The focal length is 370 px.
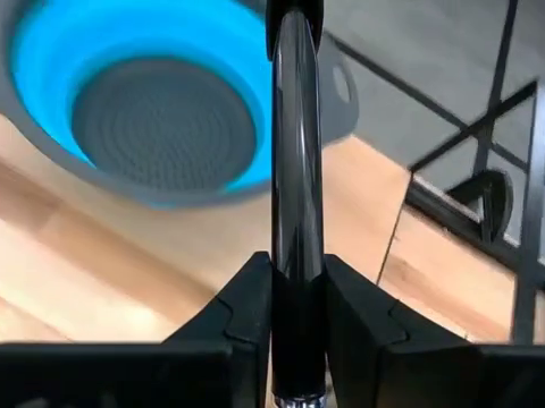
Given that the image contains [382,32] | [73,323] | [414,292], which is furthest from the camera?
[382,32]

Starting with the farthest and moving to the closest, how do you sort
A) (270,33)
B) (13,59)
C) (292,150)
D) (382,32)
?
(382,32) > (13,59) > (270,33) > (292,150)

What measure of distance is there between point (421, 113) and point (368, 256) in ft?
5.58

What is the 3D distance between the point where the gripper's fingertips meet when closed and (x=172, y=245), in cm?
17.0

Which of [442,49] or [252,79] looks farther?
[442,49]

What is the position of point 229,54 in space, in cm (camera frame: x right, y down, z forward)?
(-3.5, -12.1, 30.1)

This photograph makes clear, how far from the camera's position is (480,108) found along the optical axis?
1989 millimetres

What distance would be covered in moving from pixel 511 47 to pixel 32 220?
2.85 m

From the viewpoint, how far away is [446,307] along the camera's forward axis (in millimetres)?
370

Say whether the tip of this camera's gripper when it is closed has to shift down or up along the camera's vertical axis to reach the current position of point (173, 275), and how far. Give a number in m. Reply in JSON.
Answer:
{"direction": "down", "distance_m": 0.039}

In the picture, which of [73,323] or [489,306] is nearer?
[73,323]

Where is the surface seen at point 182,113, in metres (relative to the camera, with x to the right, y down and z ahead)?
(-0.072, -0.072, 0.295)

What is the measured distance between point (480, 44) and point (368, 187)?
242.8 centimetres

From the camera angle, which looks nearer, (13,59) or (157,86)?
(13,59)

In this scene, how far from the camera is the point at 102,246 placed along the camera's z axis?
28.7 cm

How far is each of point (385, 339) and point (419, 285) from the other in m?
0.34

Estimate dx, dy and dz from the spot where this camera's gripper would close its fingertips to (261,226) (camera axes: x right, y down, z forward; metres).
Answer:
(-0.016, -0.002, 0.179)

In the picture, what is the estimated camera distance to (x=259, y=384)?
65mm

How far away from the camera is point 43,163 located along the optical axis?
0.25 metres

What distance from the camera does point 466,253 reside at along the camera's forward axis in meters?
0.41

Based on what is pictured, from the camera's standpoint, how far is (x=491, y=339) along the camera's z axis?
371mm

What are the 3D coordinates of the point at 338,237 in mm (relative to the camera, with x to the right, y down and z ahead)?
(54, 28, 307)

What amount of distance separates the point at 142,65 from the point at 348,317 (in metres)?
0.28

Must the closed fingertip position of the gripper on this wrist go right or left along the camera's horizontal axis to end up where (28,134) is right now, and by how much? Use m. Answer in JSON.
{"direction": "left", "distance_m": 0.124}

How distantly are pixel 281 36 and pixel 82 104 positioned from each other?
0.661ft

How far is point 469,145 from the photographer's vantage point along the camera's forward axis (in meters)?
1.83

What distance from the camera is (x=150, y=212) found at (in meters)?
0.26
